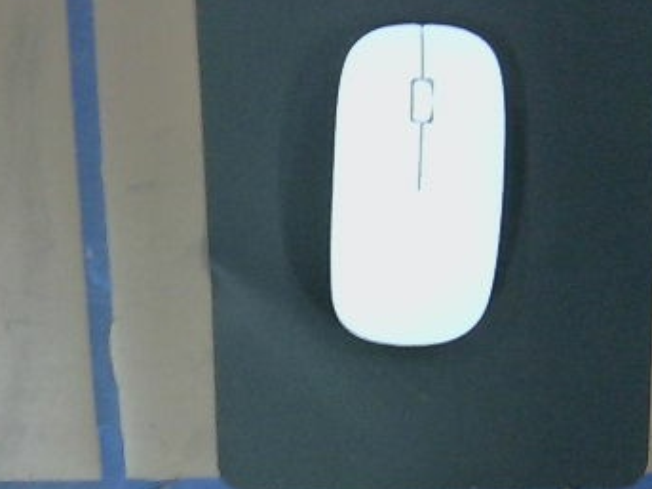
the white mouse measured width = 5.8 cm
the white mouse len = 11.2 cm
